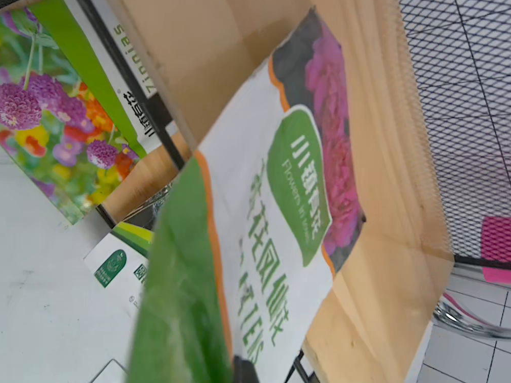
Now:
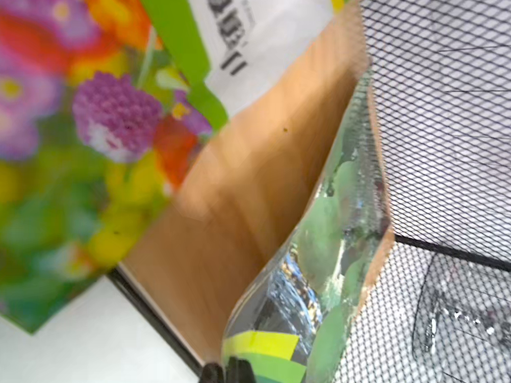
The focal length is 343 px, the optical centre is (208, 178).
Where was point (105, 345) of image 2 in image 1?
[96, 238]
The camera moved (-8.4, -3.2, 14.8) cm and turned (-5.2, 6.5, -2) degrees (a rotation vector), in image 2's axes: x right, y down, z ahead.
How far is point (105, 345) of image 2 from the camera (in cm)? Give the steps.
In image 1: (96, 238)
Lens distortion: small, but non-square pixels can throw off triangulation
Depth ≈ 10.5 cm
